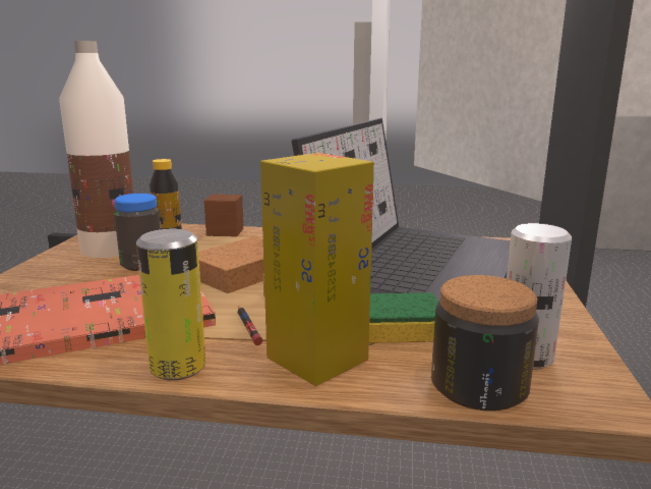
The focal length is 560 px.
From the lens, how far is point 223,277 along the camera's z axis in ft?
2.349

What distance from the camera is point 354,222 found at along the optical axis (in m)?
0.497

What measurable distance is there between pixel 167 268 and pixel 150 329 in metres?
0.065

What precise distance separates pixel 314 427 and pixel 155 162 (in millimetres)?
595

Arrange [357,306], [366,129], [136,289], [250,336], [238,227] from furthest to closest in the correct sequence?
[238,227] → [366,129] → [136,289] → [250,336] → [357,306]

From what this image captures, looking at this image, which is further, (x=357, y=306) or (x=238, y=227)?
(x=238, y=227)

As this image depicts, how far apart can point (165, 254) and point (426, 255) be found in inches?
17.54

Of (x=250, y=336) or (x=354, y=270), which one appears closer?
(x=354, y=270)

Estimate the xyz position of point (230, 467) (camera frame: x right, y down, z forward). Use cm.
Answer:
(-26.2, 61.1, 155.0)

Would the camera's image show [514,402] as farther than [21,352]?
No

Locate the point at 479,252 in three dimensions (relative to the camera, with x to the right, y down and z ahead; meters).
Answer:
(0.230, 0.011, 0.843)

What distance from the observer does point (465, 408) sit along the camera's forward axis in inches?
19.08

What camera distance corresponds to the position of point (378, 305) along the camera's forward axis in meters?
0.612

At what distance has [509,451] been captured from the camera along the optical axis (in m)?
1.614

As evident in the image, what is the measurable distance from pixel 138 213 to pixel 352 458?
3.560ft

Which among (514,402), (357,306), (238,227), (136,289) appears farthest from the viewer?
(238,227)

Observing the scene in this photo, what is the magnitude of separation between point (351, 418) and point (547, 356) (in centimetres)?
20.2

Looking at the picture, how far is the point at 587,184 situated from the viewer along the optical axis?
1581 millimetres

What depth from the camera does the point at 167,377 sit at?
0.520 metres

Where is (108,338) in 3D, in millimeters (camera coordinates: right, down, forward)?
(-226, 98, 585)

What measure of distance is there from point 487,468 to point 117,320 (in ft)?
4.175

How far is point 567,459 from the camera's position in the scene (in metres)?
1.581

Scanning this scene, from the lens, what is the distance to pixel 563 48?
190.7 cm
